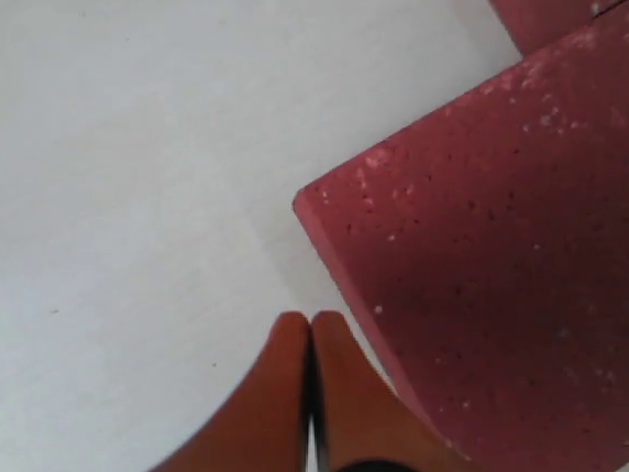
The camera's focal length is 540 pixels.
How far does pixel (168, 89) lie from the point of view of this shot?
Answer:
0.212 metres
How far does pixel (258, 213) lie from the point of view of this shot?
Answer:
0.212 metres
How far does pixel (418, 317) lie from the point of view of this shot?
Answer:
0.163 metres
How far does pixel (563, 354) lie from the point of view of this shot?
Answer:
0.165 metres
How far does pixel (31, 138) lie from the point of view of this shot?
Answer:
0.208 metres
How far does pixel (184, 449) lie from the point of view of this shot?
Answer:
0.070 metres
